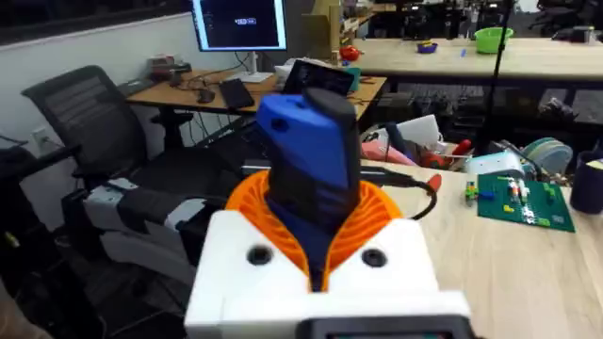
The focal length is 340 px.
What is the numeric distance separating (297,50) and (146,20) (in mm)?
1099

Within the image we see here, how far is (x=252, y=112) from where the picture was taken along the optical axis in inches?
63.13

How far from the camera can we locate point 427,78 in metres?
2.03

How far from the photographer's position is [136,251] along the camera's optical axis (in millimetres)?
479

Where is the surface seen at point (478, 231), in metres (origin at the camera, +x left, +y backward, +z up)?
(-0.322, -0.643, -0.125)

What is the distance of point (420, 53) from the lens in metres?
2.39

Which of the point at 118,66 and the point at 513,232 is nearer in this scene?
the point at 513,232

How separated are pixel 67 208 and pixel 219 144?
65.8 centimetres

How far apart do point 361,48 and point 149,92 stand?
1554 mm

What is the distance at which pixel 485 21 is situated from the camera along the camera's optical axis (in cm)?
252.5

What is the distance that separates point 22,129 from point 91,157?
1.827 feet

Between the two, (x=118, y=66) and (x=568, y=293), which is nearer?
(x=568, y=293)

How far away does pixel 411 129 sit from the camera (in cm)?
109.9

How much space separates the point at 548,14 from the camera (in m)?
5.56

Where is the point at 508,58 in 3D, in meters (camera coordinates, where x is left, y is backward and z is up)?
(-1.251, -2.123, 0.654)

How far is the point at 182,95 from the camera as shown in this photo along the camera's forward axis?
189.3cm

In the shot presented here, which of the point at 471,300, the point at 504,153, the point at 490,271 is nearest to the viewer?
the point at 471,300

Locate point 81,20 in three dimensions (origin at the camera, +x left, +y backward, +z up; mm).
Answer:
(1355, -2080, 875)

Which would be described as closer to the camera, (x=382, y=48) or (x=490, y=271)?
(x=490, y=271)

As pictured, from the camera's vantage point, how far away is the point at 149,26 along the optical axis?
2442mm

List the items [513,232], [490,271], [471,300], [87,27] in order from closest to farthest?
[471,300], [490,271], [513,232], [87,27]

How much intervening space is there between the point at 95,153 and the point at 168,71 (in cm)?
84.4

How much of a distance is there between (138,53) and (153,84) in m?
0.41
